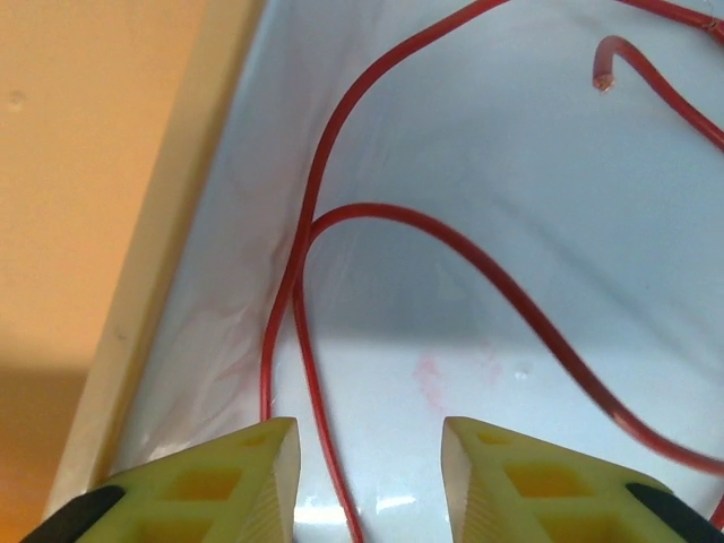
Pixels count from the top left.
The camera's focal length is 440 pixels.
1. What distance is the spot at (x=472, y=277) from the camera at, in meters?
I'd estimate 0.124 meters.
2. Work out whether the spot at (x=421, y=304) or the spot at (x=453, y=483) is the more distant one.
The spot at (x=421, y=304), by depth.
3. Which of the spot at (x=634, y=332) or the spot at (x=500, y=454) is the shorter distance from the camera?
The spot at (x=500, y=454) is nearer.
